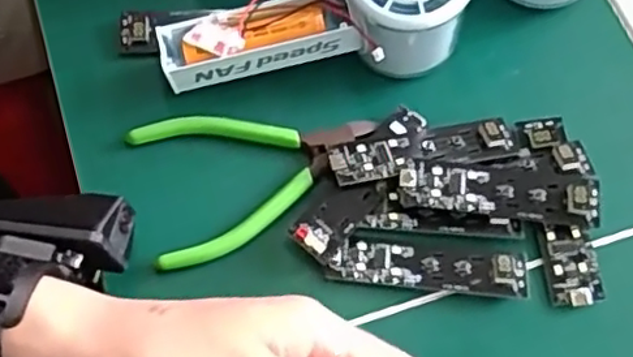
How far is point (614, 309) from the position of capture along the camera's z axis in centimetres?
35.3

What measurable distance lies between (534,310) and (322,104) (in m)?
0.140

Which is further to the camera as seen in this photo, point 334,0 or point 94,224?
point 334,0

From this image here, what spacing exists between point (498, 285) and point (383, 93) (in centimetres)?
11.1

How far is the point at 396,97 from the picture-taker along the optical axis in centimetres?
37.9

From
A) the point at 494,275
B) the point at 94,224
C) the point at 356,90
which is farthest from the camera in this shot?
the point at 356,90

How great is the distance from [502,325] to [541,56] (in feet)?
0.475

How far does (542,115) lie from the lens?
38.0cm

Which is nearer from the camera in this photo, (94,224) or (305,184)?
(94,224)

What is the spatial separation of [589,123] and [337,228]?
0.459 ft

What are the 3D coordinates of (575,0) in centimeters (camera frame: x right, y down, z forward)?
(13.9, -9.6, 40.7)

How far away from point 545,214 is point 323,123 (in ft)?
0.372

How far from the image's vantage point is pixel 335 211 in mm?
351

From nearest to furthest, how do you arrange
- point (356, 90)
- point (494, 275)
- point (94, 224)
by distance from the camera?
point (94, 224), point (494, 275), point (356, 90)

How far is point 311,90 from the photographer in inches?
14.96

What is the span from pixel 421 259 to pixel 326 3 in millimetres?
132

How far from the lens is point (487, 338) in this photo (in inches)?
13.41

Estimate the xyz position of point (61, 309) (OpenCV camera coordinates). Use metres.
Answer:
(-0.093, 0.048, 0.263)

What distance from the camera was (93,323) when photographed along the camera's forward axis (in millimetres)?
259

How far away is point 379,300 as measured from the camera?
0.348 meters

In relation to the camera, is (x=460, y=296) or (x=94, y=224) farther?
(x=460, y=296)

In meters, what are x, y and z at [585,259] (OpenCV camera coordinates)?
(0.124, 0.038, 0.354)

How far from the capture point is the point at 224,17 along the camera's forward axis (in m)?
0.361
